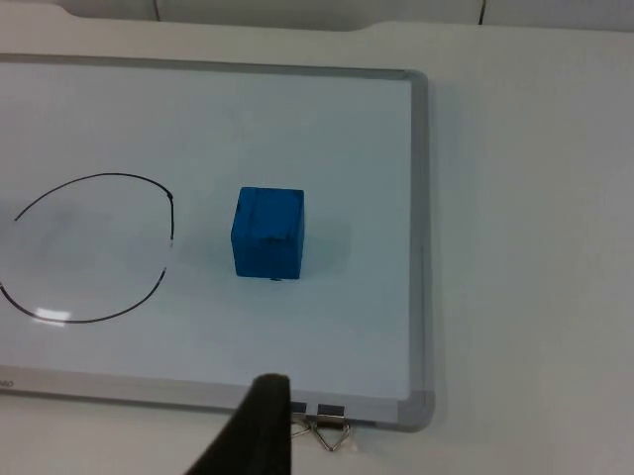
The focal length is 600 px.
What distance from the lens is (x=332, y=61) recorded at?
0.652 meters

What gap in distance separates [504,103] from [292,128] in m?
0.211

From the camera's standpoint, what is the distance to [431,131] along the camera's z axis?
57.4cm

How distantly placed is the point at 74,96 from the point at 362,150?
0.984ft

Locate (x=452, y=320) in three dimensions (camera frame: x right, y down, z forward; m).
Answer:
(0.099, 0.048, 0.440)

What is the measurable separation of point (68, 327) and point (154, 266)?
75 millimetres

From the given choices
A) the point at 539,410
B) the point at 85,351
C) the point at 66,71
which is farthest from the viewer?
the point at 66,71

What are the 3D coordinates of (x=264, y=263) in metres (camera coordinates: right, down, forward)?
(-0.038, 0.007, 0.445)

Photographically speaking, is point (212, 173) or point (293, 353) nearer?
point (293, 353)

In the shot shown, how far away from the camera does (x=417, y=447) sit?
38.1cm

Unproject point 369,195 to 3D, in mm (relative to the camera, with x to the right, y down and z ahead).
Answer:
(46, -51, 516)

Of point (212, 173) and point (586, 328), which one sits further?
point (212, 173)

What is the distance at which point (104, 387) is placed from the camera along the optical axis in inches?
16.09

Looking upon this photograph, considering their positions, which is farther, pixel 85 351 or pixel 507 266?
pixel 507 266

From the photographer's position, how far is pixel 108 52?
674mm

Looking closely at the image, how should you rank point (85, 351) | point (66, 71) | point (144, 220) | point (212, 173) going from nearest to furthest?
point (85, 351) < point (144, 220) < point (212, 173) < point (66, 71)

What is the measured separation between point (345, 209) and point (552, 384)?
20.8cm

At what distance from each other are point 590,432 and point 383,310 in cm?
15.4

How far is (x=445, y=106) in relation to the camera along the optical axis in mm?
597

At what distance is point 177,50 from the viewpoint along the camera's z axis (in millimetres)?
673

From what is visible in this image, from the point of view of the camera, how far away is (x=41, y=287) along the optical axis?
46.3cm

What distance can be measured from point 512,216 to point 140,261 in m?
0.305

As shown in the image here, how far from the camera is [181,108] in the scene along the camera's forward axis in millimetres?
599
